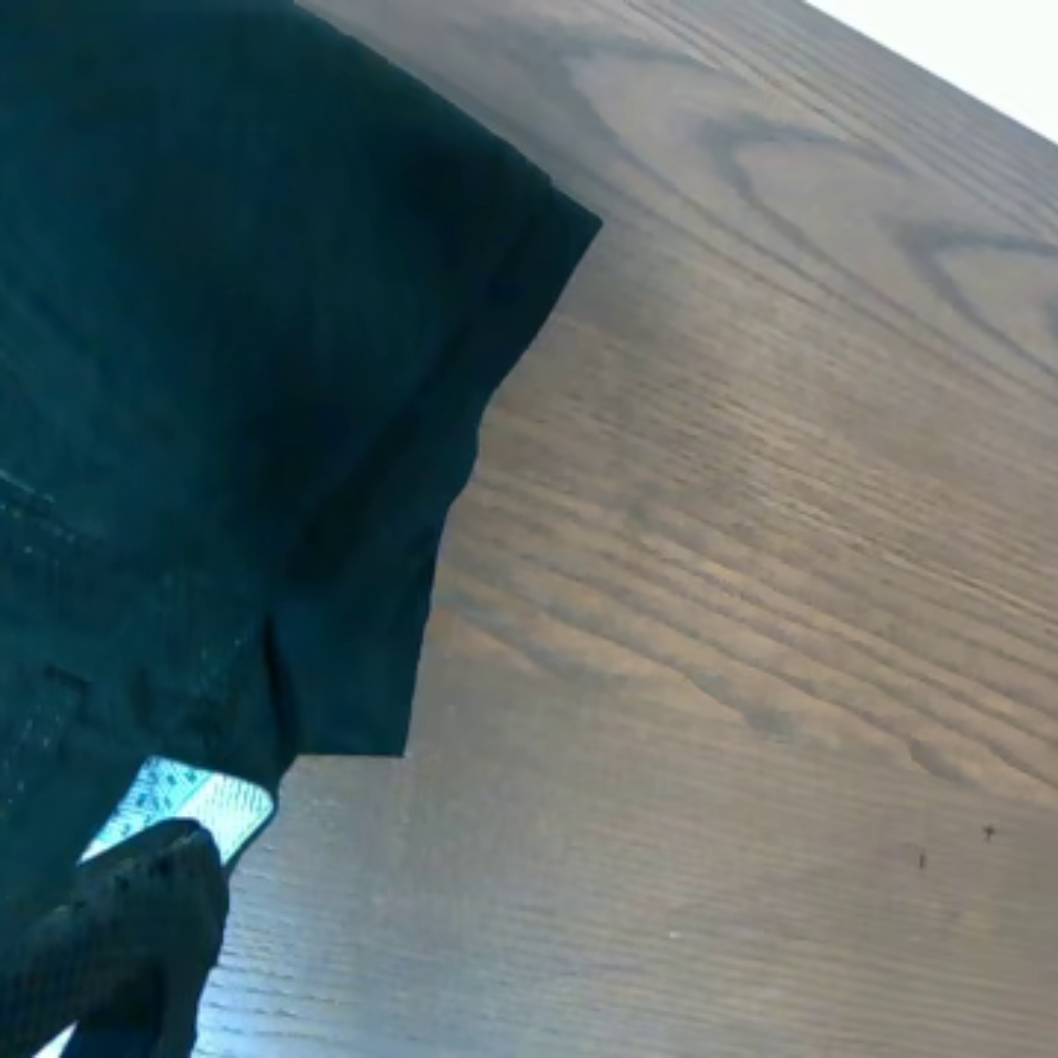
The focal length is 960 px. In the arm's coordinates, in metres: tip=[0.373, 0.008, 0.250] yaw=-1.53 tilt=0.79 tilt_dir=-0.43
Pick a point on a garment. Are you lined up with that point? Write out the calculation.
Garment: pixel (151, 268)
Where the gripper would land if lowered vertically: (359, 783)
Gap right in the image ≈ -0.074 m
Gap up in the image ≈ 0.138 m
Image right, in the arm's axes = (cos(yaw), sin(yaw)) = (cos(-1.53), sin(-1.53)) = (0.041, -0.999)
Image up, in the arm's axes = (-sin(yaw), cos(yaw)) = (0.999, 0.041)
Move = gap right * image right + gap up * image up = -0.074 * (0.041, -0.999) + 0.138 * (0.999, 0.041) = (0.135, 0.080) m
New position = tip + move = (0.373, 0.008) + (0.135, 0.080) = (0.508, 0.088) m
Length of the move = sqrt(0.135^2 + 0.080^2) = 0.157 m
Lined up (within 0.02 m)? 0.157 >= 0.02, so no
